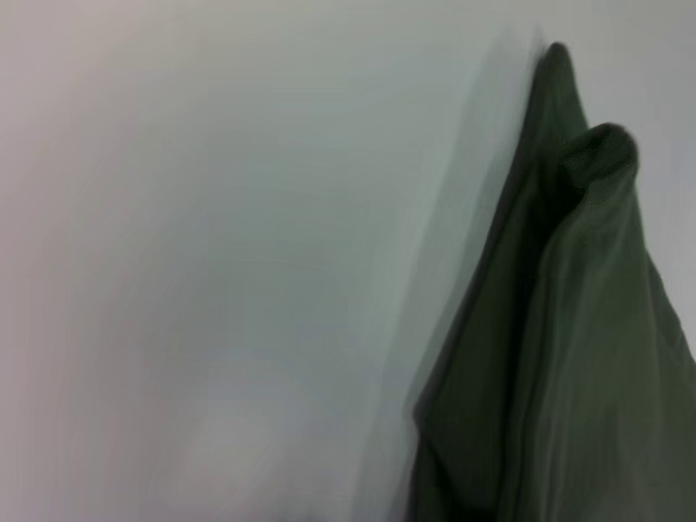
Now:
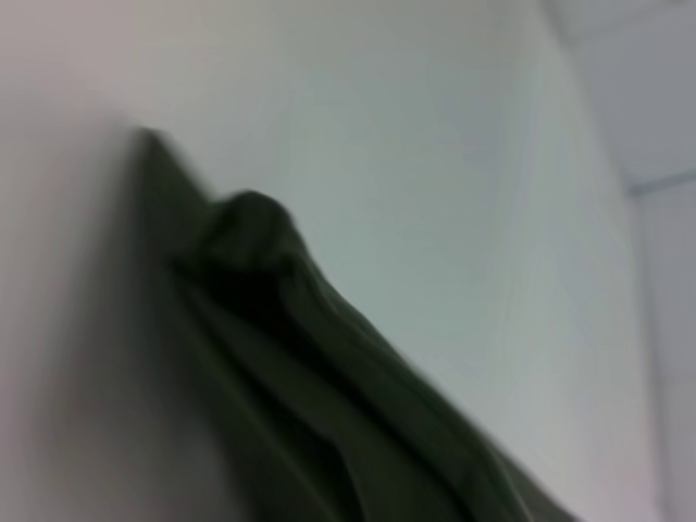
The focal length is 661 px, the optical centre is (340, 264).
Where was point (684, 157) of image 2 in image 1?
out of view
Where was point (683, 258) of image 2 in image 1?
out of view
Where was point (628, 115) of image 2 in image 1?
out of view
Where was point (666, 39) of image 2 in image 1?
out of view
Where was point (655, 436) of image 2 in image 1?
out of view
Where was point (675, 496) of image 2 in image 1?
out of view
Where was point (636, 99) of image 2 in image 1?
out of view
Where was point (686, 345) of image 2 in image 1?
out of view
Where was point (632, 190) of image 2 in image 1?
out of view
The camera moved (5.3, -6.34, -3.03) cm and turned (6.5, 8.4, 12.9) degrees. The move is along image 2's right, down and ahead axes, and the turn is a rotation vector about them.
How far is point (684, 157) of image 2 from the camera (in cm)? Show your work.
Match in image 1: out of view, so can't triangulate
Depth by eye ~ 111.0 cm
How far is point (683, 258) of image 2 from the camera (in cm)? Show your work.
Match in image 1: out of view, so can't triangulate
Depth by eye ~ 103.5 cm
